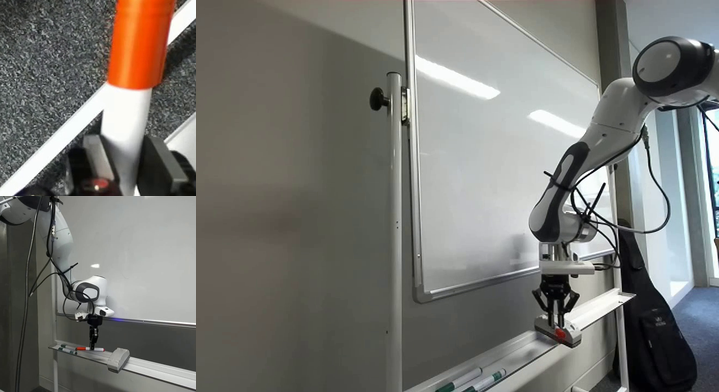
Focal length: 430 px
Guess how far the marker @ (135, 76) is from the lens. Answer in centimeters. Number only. 16
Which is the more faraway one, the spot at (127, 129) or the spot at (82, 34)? spot at (82, 34)
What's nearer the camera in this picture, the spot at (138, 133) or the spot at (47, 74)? spot at (138, 133)
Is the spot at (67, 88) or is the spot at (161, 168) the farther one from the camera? spot at (67, 88)
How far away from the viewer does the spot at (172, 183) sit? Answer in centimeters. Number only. 14
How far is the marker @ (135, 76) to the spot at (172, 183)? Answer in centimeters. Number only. 4
